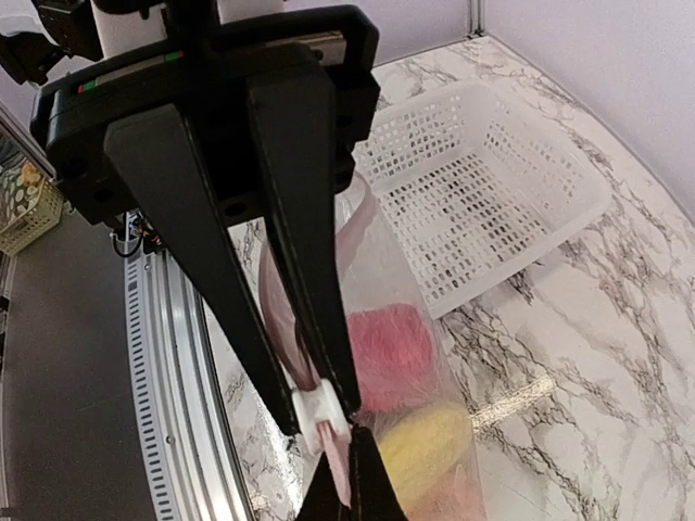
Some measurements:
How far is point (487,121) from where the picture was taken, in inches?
18.8 in
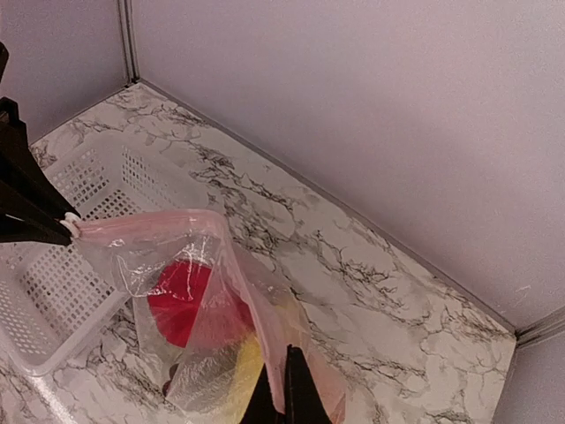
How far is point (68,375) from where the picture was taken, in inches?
12.5 in
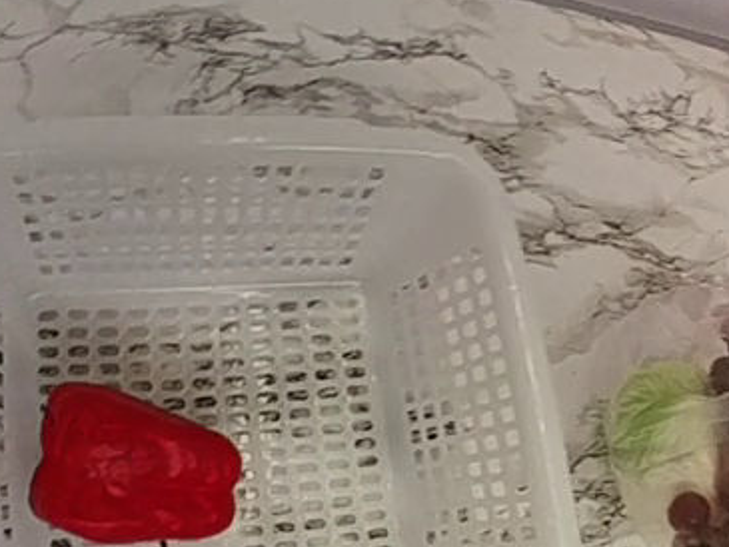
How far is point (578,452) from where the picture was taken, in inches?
14.8 in
